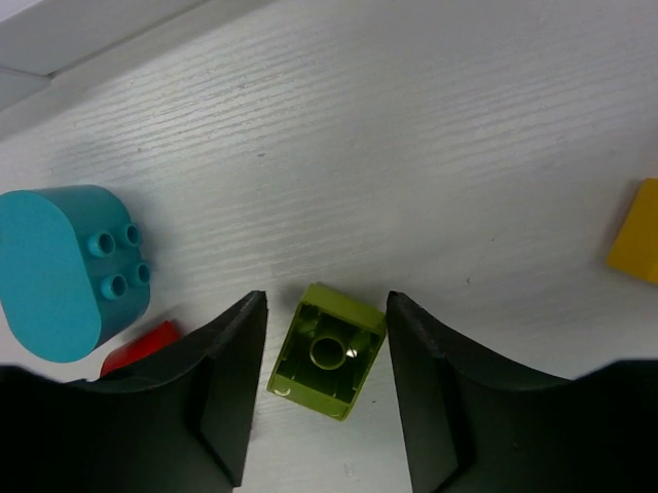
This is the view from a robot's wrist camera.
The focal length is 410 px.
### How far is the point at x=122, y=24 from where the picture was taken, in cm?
13.6

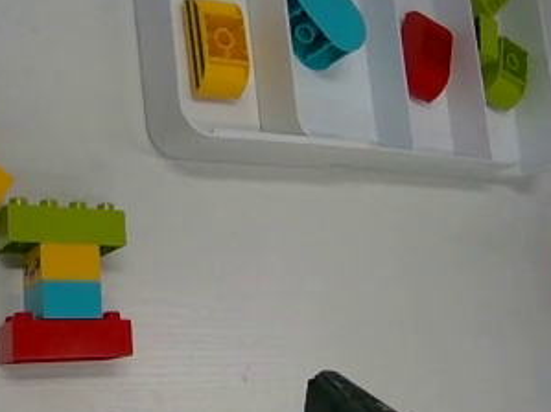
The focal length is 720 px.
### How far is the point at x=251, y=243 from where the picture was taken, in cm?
45.3

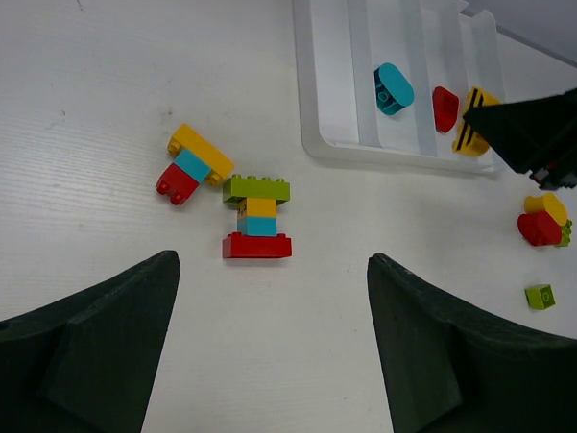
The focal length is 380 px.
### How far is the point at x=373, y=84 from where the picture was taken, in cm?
46.6

